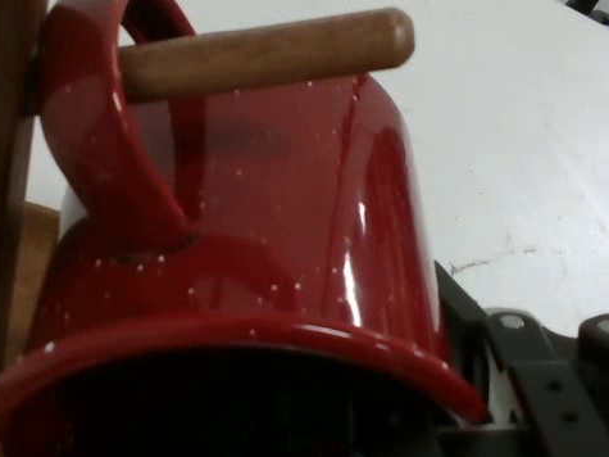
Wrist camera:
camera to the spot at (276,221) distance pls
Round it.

0.13 meters.

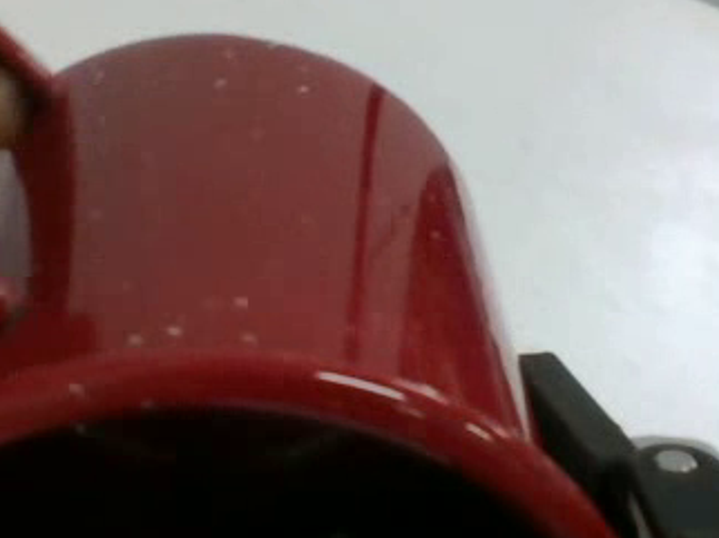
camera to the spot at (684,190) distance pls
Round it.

0.46 meters.

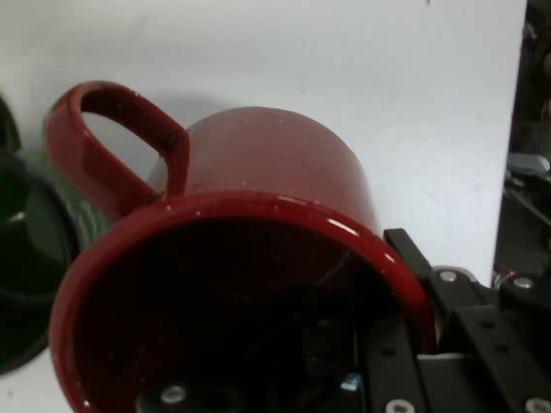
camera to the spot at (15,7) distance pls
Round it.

0.29 meters.

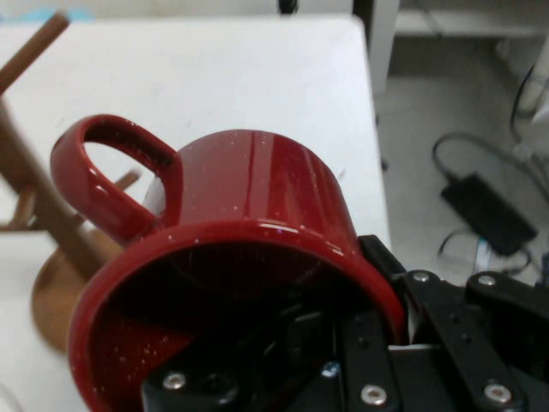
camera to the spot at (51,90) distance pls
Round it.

0.67 meters.

